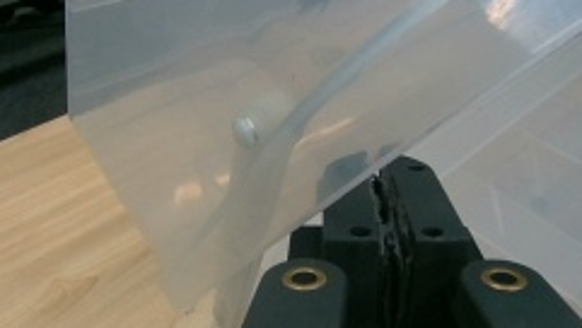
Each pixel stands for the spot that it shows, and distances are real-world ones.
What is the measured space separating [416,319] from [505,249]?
0.288 meters

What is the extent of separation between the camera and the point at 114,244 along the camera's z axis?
36.7 cm

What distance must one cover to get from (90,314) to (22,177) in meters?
0.150

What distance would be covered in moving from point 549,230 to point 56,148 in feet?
1.275

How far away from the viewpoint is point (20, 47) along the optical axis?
1874mm

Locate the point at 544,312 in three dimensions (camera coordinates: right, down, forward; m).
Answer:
(0.034, 0.020, 0.067)

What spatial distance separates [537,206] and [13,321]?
358mm

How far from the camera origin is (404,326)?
8.6cm

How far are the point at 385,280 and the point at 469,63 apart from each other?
0.039 m

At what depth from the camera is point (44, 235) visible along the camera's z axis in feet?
1.231

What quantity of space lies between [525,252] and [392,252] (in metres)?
0.292

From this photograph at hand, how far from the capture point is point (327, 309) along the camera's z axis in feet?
0.229

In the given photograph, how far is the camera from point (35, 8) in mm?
2028

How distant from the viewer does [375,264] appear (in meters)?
0.084

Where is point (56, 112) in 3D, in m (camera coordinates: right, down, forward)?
(-0.679, -0.148, 1.603)

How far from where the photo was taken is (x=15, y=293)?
33.9 centimetres

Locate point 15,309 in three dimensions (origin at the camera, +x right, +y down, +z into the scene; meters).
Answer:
(-0.169, 0.090, 0.329)

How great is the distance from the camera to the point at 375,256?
0.084 meters
